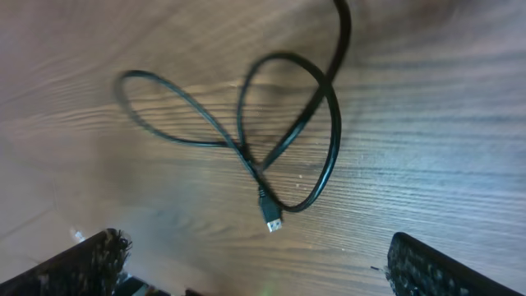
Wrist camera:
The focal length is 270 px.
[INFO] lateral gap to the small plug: 0.4 in to the right.
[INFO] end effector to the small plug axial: 5.0 in.
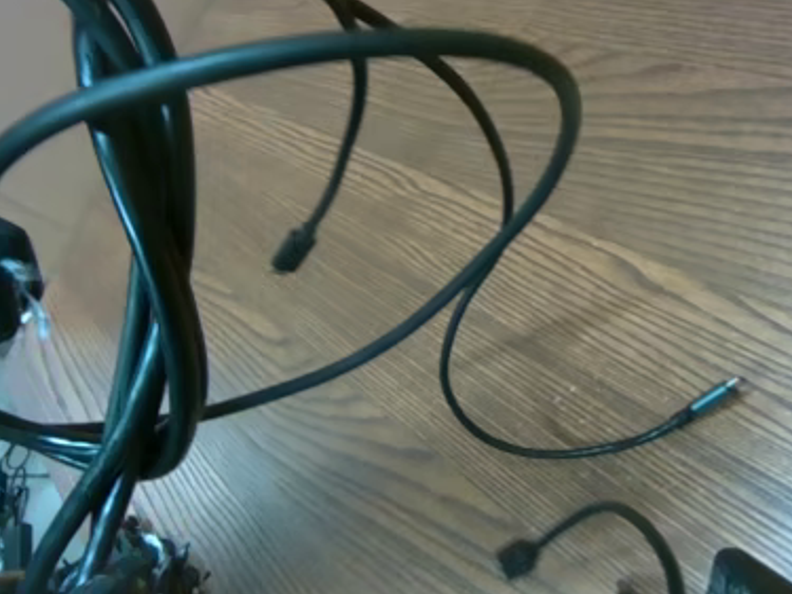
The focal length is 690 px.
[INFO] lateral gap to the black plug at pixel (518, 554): 1.2 in to the right.
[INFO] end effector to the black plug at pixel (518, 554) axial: 8.4 in.
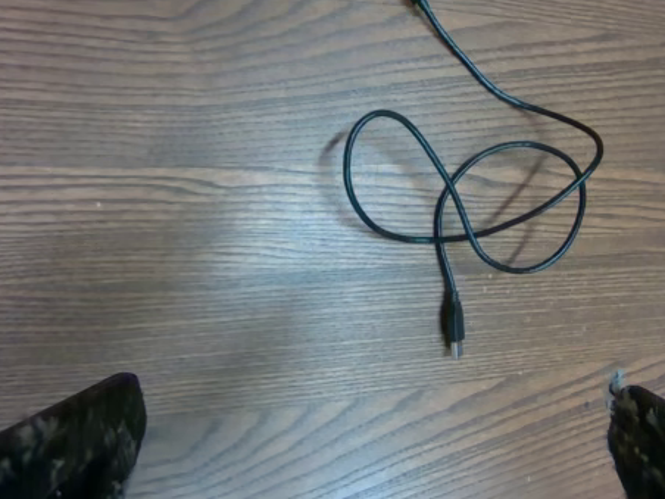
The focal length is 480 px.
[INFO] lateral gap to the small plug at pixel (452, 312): 2.0 in to the right.
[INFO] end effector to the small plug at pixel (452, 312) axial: 8.7 in.
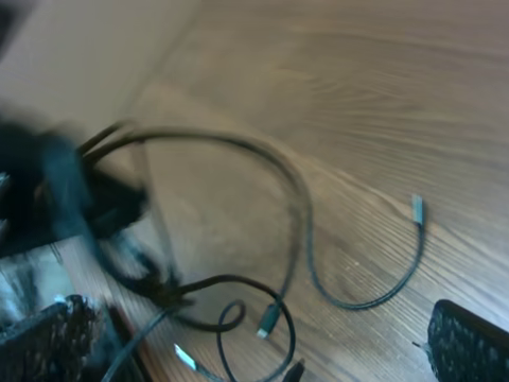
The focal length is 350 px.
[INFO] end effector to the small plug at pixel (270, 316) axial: 9.2 in.
